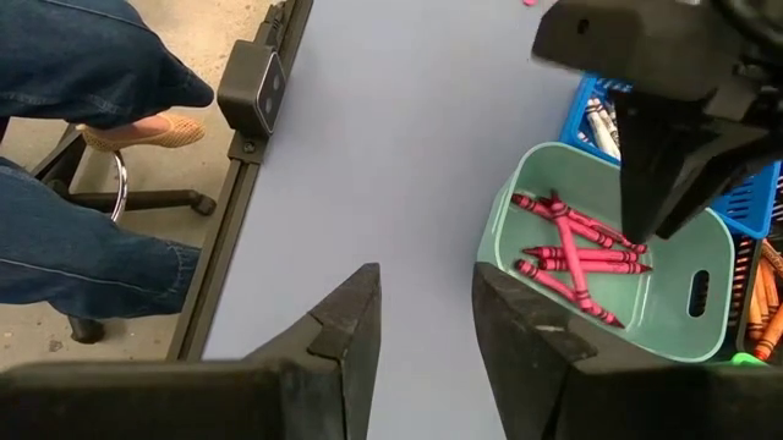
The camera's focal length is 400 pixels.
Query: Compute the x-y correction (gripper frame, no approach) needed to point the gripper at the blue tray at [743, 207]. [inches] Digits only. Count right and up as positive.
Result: 9.6, -1.4
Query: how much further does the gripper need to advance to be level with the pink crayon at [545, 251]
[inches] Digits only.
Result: 6.7
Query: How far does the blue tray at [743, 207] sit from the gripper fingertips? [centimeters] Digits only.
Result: 30.4
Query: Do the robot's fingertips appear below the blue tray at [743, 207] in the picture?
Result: yes
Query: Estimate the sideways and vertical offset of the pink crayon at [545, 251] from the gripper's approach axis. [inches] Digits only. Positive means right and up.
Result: 4.0, -2.7
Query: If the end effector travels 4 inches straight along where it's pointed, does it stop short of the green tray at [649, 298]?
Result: yes
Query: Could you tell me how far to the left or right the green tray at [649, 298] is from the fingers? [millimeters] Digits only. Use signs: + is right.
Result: 182
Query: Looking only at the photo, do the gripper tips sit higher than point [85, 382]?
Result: yes
